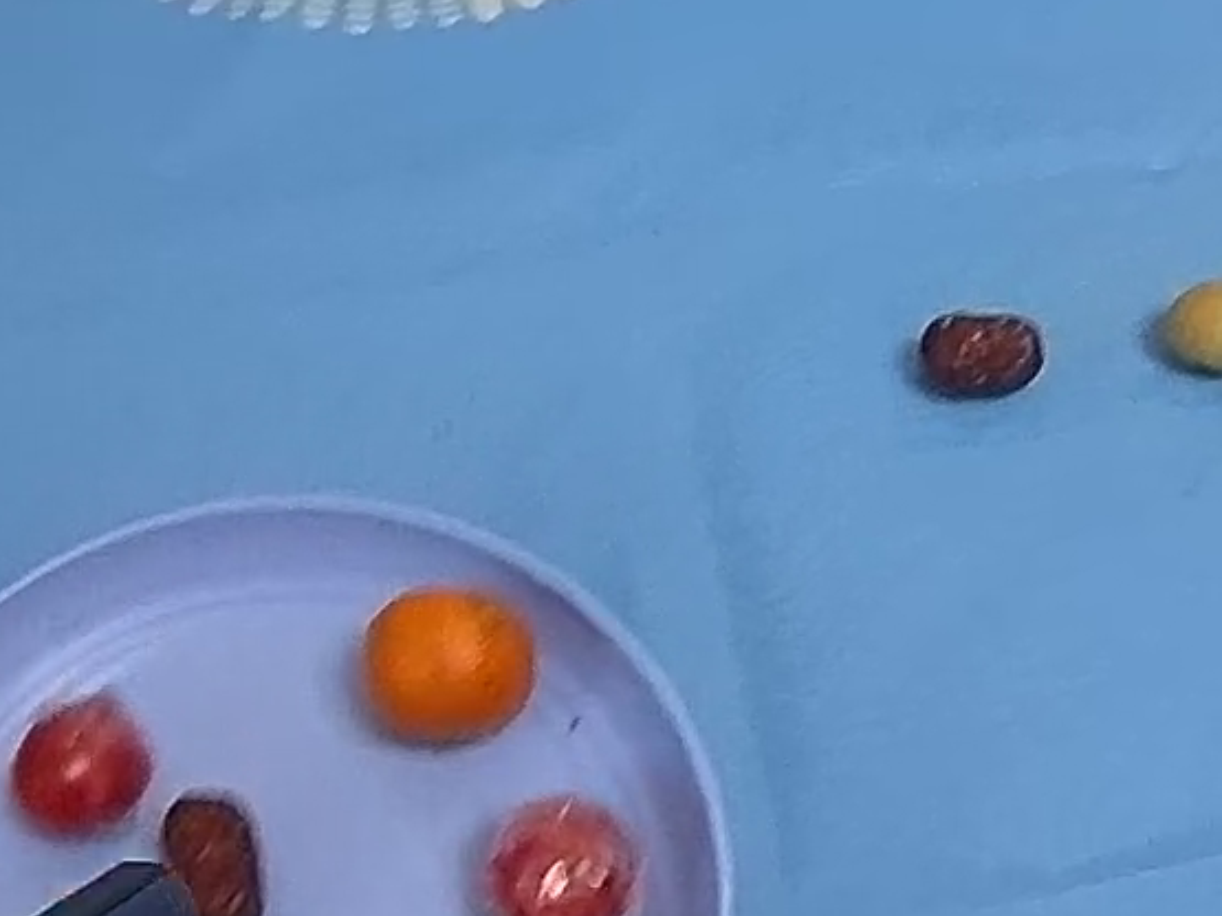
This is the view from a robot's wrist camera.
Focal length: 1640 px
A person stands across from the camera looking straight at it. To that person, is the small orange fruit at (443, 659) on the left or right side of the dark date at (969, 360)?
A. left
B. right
B
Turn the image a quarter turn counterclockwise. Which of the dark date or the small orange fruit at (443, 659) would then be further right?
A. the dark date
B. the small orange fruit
B
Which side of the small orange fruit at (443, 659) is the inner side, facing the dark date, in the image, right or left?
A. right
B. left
A
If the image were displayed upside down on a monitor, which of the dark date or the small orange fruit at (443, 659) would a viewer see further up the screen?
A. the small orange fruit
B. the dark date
A
